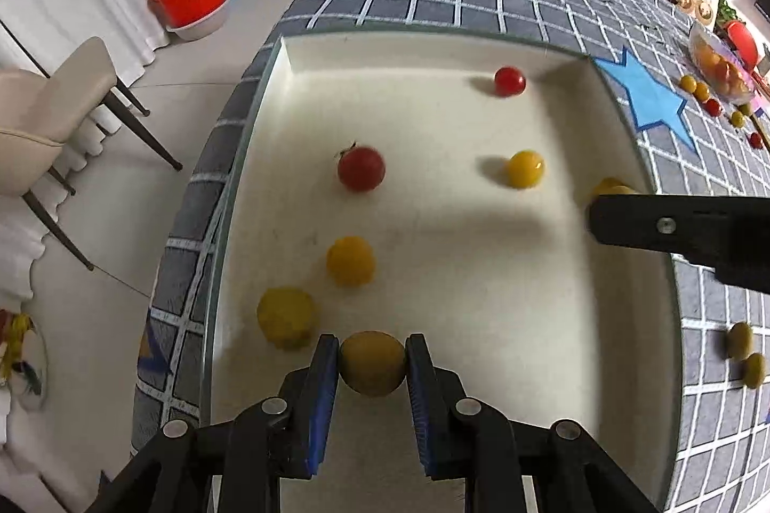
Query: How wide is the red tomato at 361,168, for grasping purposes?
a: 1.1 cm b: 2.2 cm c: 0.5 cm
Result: b
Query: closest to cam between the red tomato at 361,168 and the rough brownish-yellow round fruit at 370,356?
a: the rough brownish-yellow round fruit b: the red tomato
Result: a
